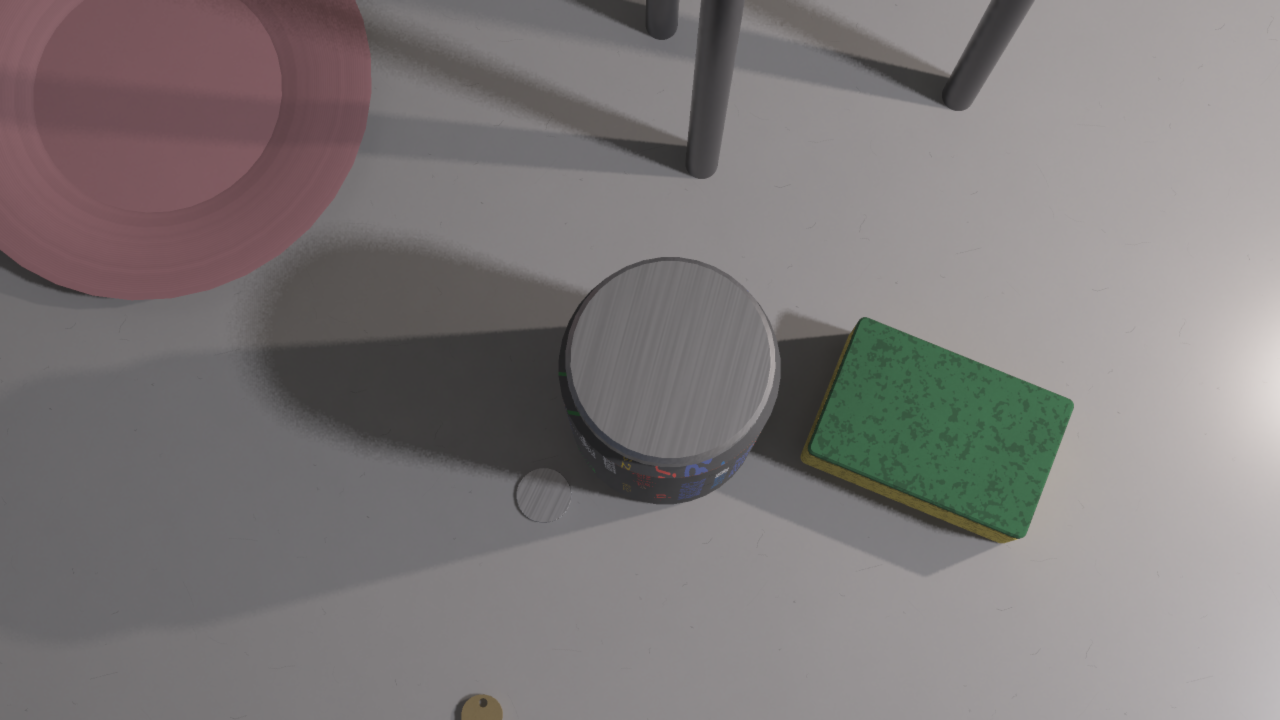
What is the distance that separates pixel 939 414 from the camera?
75.2cm

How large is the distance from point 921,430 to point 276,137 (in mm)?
325

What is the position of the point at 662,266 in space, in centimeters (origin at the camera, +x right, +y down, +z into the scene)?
(0.8, -3.5, 65.4)

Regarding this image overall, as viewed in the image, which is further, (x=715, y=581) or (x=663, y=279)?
(x=715, y=581)

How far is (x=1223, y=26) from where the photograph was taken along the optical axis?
2.699 feet

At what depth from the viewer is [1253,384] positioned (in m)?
0.79

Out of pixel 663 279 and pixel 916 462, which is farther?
pixel 916 462

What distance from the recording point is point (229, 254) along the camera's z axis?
790 millimetres

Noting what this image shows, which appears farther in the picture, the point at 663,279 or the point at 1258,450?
the point at 1258,450

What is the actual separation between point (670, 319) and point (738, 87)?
205 mm

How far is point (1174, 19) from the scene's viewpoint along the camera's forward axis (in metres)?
0.82

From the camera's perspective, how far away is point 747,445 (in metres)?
0.66

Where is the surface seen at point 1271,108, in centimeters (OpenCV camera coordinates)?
(29.7, -11.8, 81.6)

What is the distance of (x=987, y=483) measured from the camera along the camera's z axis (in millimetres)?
747

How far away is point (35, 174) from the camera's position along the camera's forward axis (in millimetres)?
802

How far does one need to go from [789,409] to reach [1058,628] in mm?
154

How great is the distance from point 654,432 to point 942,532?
0.20m
